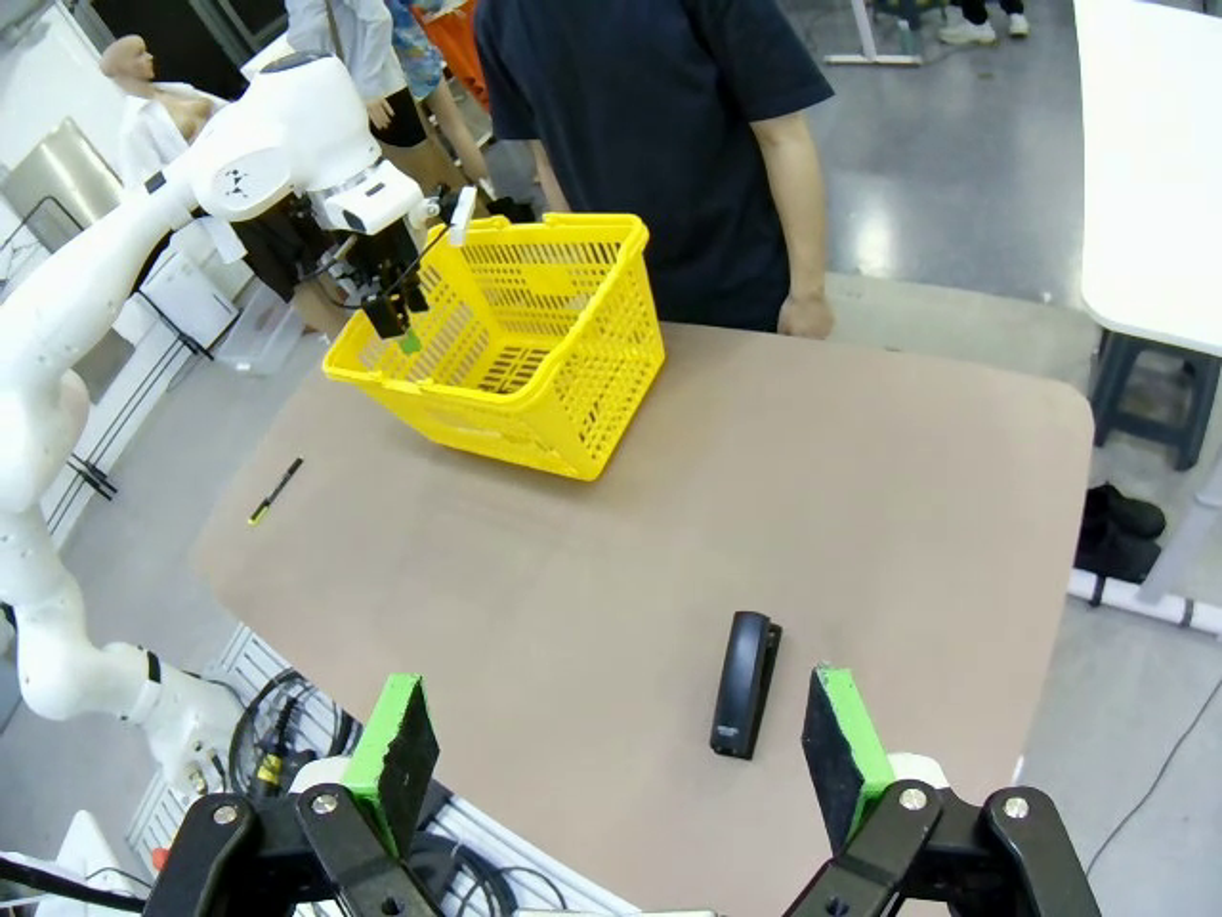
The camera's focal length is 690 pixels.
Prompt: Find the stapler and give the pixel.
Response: (741, 682)

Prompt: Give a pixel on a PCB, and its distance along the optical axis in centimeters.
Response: I don't see the PCB anywhere in the frame.

